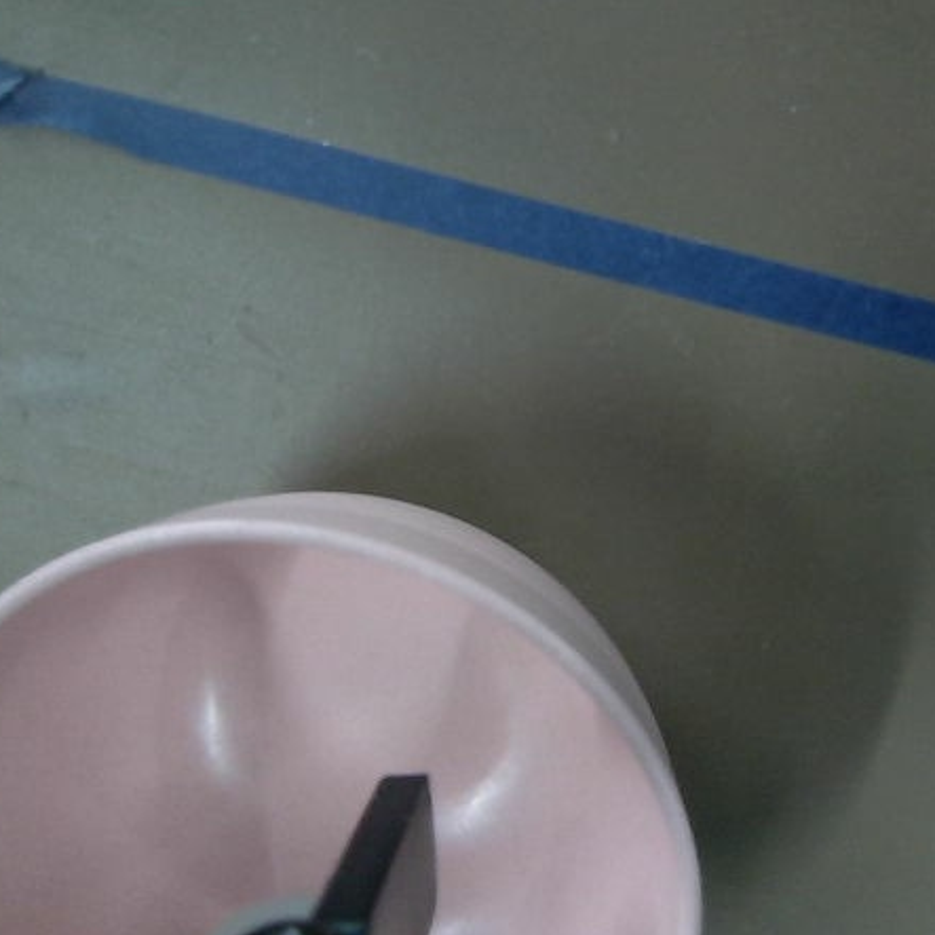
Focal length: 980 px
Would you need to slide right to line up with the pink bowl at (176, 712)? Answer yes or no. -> No.
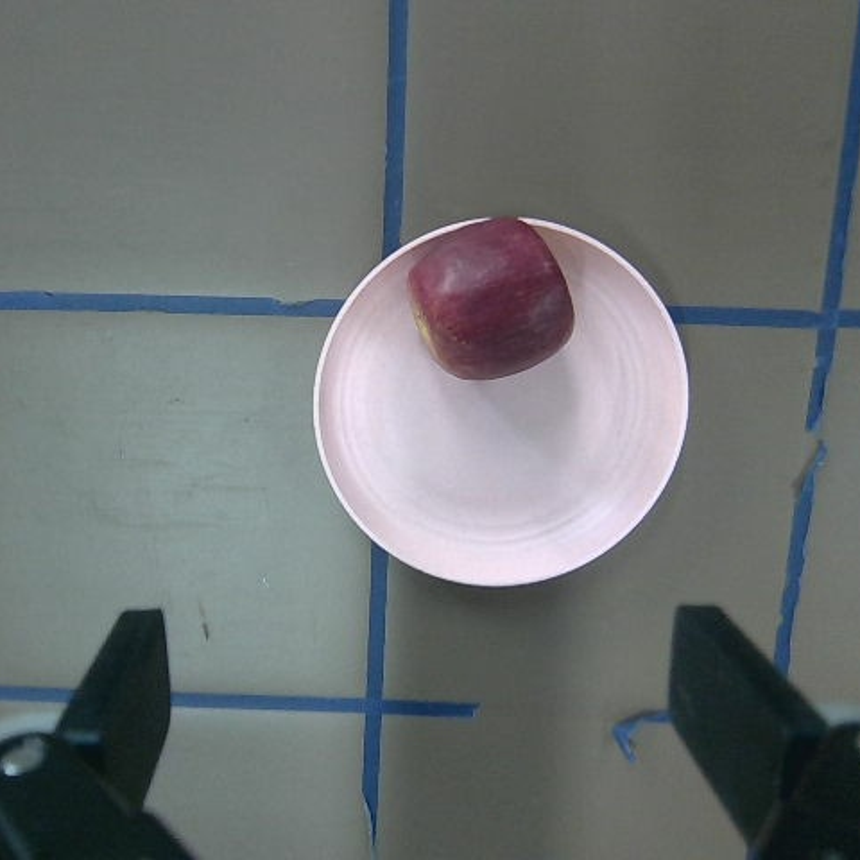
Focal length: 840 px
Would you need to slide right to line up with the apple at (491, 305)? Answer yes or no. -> Yes.
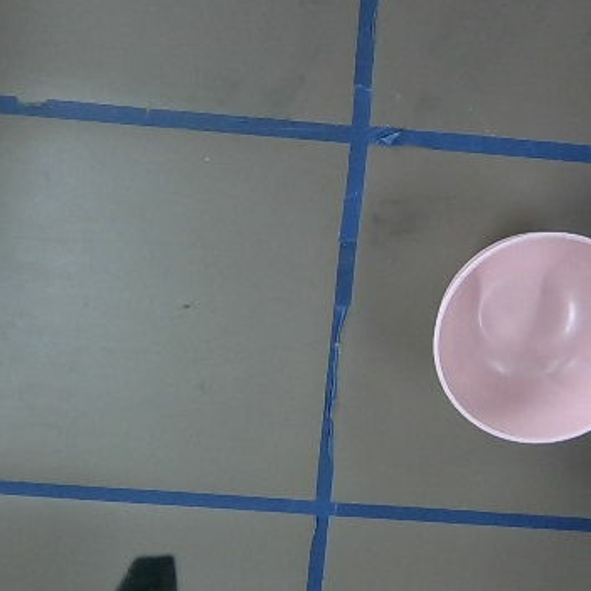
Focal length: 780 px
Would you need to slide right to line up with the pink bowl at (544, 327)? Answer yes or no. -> Yes.
